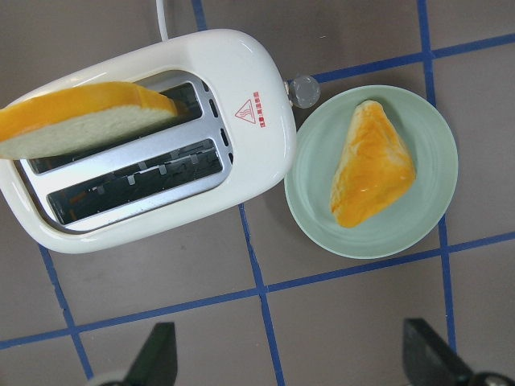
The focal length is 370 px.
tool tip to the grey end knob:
19 centimetres
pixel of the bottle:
not in this picture
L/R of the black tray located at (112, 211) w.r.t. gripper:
not in this picture
